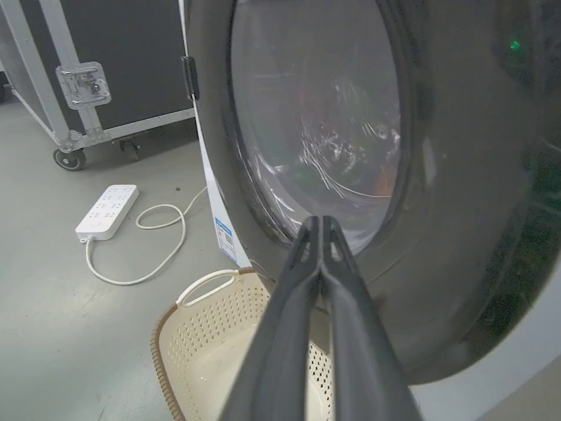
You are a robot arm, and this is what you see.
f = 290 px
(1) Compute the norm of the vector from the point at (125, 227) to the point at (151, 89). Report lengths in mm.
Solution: 511 millimetres.
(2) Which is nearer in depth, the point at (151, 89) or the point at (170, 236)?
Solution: The point at (170, 236).
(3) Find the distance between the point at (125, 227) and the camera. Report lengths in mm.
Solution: 892 millimetres.
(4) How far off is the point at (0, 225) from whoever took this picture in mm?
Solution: 907 millimetres.
